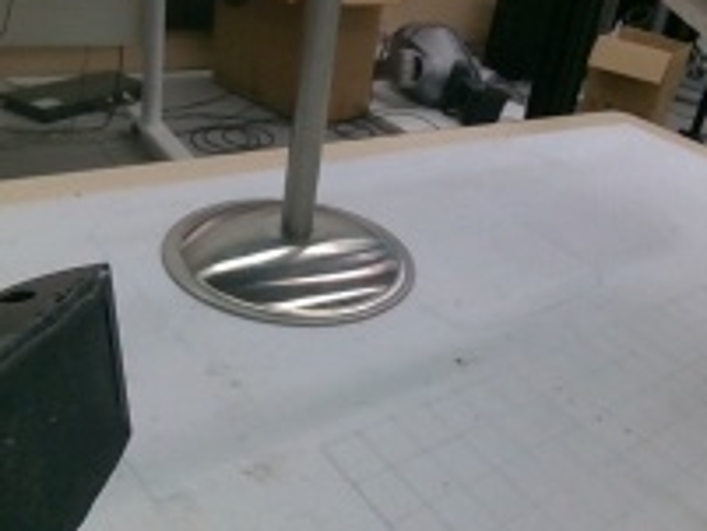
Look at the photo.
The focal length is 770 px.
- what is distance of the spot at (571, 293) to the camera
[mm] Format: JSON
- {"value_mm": 479}
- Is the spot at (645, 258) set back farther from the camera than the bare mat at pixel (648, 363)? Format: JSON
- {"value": true}
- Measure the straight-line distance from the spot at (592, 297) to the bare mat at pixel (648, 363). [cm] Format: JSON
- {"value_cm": 7.0}
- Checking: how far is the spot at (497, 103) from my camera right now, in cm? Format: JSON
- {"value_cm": 267.1}
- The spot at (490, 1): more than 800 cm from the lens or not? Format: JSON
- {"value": false}
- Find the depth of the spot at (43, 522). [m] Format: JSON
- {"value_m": 0.074}
